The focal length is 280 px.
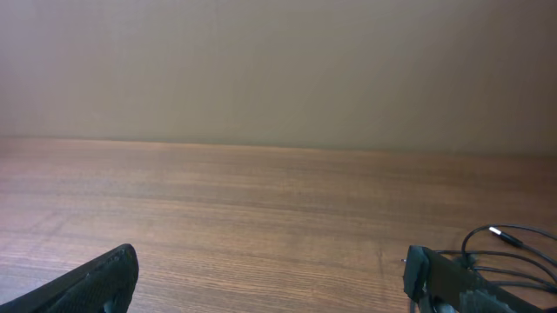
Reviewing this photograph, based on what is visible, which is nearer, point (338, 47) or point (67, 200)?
point (67, 200)

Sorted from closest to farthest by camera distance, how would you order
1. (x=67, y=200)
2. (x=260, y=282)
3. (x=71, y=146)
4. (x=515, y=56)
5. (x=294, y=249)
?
1. (x=260, y=282)
2. (x=294, y=249)
3. (x=67, y=200)
4. (x=515, y=56)
5. (x=71, y=146)

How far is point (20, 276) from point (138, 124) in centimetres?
42.1

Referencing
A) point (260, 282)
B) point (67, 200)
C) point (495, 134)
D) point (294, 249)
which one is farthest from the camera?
point (495, 134)

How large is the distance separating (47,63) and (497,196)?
37.22 inches

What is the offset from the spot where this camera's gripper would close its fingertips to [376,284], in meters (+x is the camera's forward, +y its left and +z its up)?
(0.211, -0.110, -0.106)

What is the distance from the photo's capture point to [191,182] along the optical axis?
0.511 m

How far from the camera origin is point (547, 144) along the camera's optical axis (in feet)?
1.874

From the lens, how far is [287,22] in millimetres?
540

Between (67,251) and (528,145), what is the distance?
2.728 feet

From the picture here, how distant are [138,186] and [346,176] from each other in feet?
1.232

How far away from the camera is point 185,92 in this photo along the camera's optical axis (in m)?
0.631

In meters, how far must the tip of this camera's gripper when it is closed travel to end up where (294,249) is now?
0.275

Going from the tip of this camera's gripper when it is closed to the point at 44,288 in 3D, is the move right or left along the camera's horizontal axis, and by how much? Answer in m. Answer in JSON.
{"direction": "left", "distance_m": 0.052}

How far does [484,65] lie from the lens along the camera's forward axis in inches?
20.67

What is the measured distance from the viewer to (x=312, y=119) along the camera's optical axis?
0.619 metres

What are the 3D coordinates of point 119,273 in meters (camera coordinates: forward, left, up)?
(0.084, 0.047, -0.035)

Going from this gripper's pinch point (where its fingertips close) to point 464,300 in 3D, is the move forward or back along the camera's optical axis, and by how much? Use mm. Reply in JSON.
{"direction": "back", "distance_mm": 26}

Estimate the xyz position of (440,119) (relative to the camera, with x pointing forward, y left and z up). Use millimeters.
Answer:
(580, -341, 75)

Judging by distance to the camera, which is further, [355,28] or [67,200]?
[355,28]

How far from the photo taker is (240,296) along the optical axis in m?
0.295

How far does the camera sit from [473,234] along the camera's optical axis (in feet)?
1.218

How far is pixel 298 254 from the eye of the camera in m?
0.349

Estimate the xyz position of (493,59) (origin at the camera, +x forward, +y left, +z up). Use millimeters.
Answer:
(518, -405, 179)

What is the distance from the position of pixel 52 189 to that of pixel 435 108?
0.744m

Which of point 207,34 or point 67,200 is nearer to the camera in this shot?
point 67,200

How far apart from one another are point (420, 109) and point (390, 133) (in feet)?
0.246
